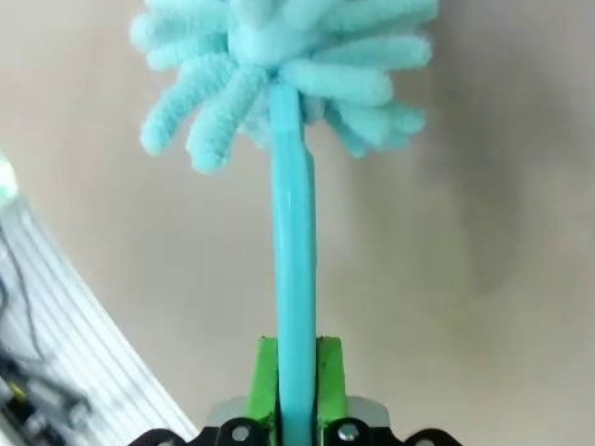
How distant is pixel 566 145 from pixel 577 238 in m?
0.043

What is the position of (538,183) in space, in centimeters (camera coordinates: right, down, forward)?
(10.5, -1.9, 18.1)

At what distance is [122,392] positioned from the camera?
0.548 m

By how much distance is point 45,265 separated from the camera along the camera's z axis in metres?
0.521

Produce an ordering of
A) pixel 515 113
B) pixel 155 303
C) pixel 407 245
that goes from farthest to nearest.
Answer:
pixel 155 303, pixel 407 245, pixel 515 113

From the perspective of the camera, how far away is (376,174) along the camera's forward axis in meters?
0.206

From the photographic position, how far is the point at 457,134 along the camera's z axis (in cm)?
18.8

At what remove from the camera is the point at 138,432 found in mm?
569

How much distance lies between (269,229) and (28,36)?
208 millimetres

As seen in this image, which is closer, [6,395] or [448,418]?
[448,418]

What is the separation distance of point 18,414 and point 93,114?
64.4 cm

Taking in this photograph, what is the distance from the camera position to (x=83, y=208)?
0.904 ft

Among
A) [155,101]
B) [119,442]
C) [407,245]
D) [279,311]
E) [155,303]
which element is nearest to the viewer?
[279,311]

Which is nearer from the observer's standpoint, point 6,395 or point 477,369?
point 477,369

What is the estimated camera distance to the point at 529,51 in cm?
16.5

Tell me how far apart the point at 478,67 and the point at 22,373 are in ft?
2.441

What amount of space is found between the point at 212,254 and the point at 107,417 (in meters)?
0.480

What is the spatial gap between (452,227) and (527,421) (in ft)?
0.402

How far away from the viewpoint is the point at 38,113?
26.5 cm

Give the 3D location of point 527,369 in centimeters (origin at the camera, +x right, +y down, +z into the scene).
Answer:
(11.9, 7.4, 20.8)

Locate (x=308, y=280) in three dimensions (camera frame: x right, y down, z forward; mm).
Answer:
(3, 14, 109)

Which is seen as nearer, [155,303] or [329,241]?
[329,241]

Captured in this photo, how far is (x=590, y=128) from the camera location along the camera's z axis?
0.542 feet
